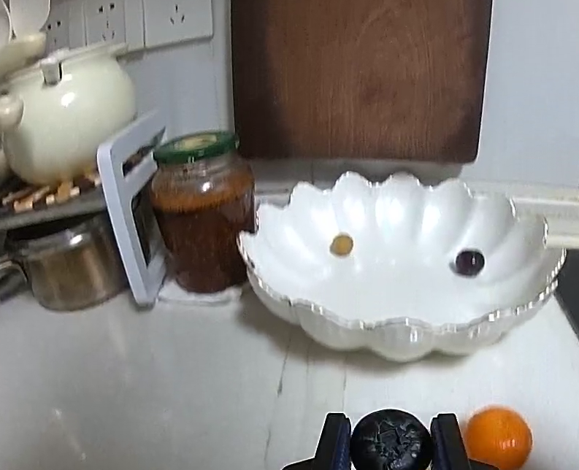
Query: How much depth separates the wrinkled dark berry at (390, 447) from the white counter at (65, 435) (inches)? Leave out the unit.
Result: 7.9
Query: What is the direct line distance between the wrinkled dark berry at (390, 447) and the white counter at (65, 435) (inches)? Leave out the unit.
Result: 12.1
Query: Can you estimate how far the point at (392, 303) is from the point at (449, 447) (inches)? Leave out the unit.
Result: 12.5
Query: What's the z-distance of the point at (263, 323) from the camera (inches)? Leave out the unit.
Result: 15.8
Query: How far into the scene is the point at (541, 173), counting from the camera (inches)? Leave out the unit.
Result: 19.4
